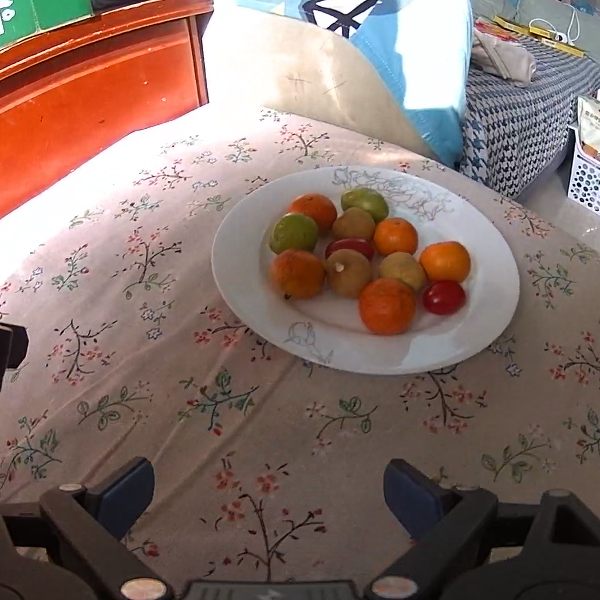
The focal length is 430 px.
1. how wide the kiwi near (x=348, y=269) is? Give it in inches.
Best guess: 1.0 inches.
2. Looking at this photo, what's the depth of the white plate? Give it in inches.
9.1 inches, roughly.
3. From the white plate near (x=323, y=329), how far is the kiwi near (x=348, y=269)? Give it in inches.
I get 1.4 inches.
